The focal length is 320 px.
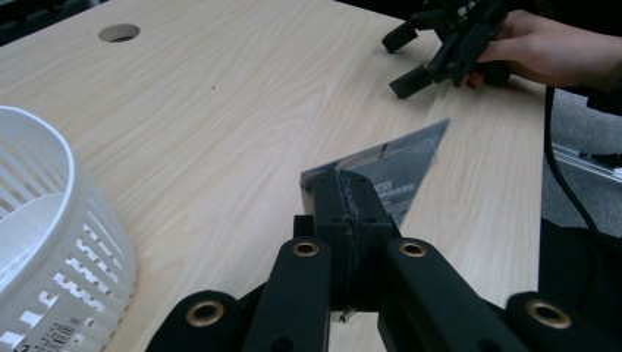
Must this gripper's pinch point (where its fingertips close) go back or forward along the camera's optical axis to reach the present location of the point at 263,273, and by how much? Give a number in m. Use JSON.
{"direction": "forward", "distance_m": 0.111}

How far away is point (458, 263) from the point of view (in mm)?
239

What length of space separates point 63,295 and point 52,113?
0.254 m

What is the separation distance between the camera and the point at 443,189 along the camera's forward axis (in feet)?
0.928

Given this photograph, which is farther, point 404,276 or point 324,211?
point 324,211

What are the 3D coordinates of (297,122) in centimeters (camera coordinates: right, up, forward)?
(-1.4, 5.5, 32.5)

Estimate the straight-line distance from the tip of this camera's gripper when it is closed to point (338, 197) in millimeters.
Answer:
17

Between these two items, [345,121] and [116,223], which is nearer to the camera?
[116,223]

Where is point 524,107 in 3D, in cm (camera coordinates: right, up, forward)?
(24.6, 7.9, 36.5)

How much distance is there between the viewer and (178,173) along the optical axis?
275 mm

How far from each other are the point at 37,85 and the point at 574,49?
54.9cm

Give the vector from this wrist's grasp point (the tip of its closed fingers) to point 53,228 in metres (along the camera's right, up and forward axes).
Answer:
(-0.112, -0.013, 0.012)

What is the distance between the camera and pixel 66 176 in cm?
20.0

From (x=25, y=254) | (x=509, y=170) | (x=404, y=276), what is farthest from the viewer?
(x=509, y=170)

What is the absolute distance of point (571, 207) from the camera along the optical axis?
3.682 feet

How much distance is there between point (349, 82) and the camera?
14.71 inches

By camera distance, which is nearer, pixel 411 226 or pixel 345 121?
pixel 411 226

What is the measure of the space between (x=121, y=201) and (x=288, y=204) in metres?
0.134

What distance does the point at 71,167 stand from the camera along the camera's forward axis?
14.4cm

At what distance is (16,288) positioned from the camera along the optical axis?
115 millimetres

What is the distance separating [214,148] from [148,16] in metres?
0.284

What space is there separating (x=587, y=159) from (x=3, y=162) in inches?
64.64

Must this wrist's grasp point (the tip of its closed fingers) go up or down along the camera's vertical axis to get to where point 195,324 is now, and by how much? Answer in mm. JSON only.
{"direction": "down", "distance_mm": 18}

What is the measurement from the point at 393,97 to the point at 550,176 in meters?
1.179

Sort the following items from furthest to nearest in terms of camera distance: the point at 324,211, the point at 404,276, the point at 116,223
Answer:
the point at 116,223 → the point at 324,211 → the point at 404,276

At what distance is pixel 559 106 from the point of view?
1.462 m

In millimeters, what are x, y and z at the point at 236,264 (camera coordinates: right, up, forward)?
(-53, -63, 227)
